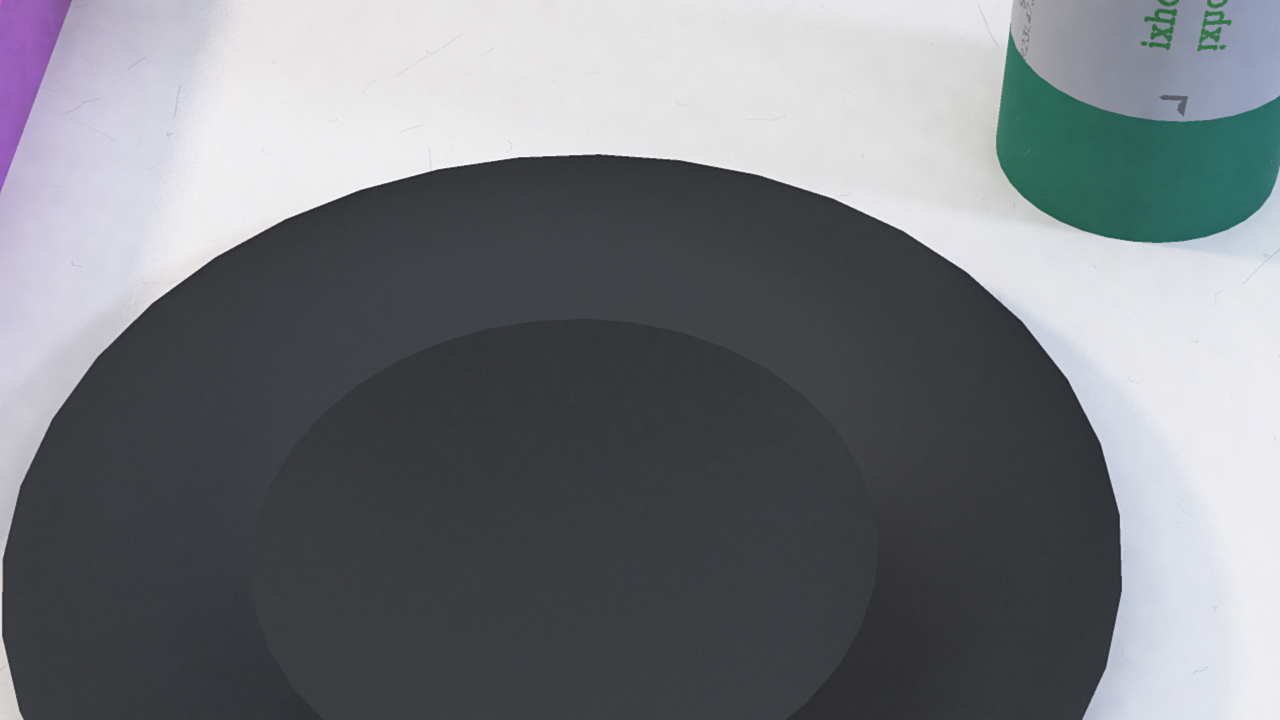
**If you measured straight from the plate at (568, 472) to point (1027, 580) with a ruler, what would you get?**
0.109 meters

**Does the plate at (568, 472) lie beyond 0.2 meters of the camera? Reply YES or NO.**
YES

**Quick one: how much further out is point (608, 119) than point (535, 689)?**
0.146 meters

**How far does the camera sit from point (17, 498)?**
0.466 meters

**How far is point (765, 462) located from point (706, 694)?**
0.068 meters

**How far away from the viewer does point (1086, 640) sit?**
0.432 meters

